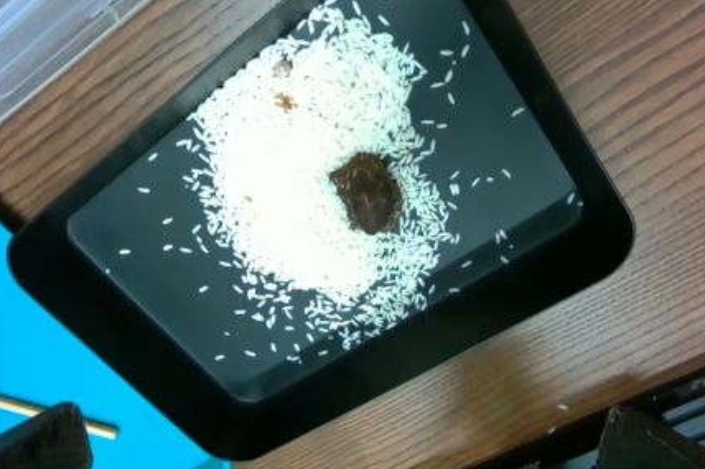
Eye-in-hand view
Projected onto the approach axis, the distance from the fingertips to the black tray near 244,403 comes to 20.6 centimetres.
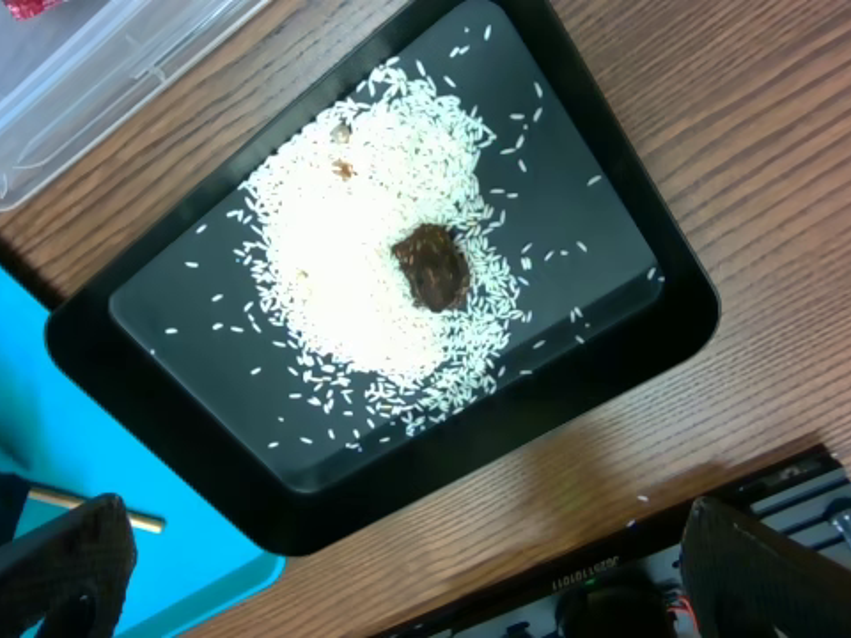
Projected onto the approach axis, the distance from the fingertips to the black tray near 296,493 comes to 20.6 centimetres.
